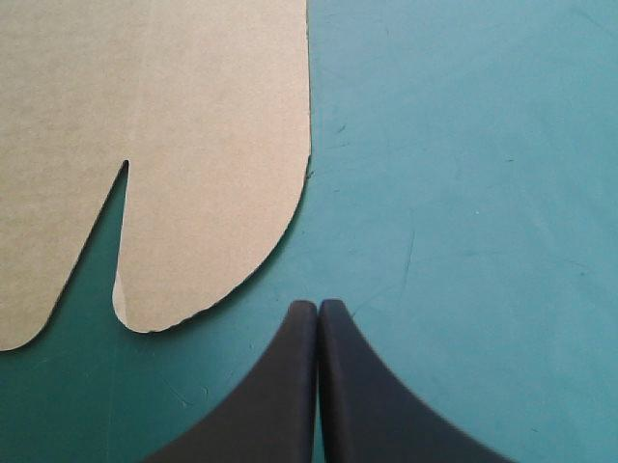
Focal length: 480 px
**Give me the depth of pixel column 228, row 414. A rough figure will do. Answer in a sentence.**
The estimated depth of pixel column 228, row 414 from the camera is 7 centimeters.

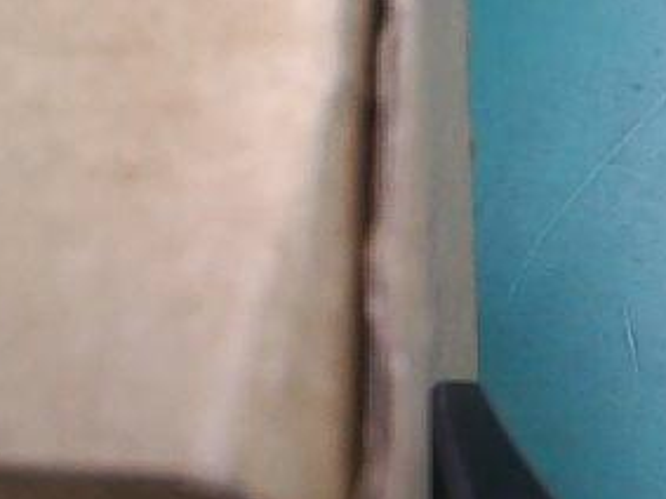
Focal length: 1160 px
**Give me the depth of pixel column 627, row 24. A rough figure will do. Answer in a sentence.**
The estimated depth of pixel column 627, row 24 from the camera is 26 centimeters.

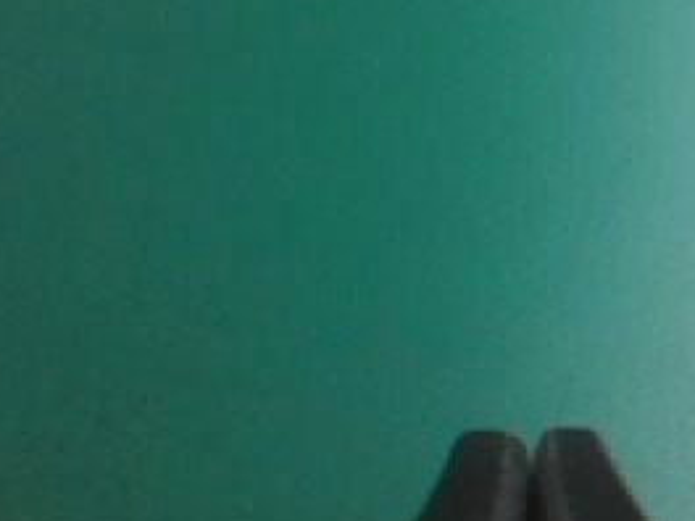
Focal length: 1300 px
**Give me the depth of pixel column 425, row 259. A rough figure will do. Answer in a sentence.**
The estimated depth of pixel column 425, row 259 from the camera is 52 centimeters.

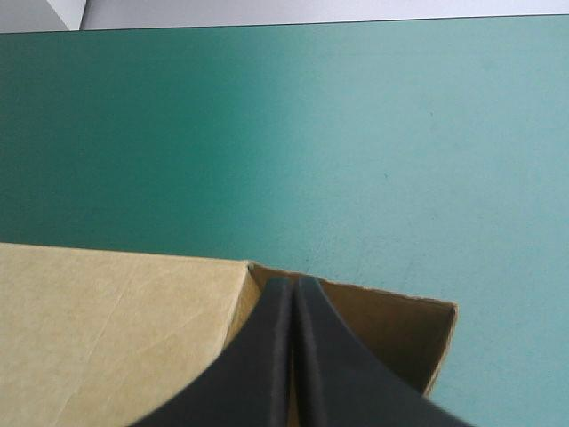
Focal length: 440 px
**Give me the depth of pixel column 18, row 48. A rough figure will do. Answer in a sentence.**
The estimated depth of pixel column 18, row 48 from the camera is 61 centimeters.

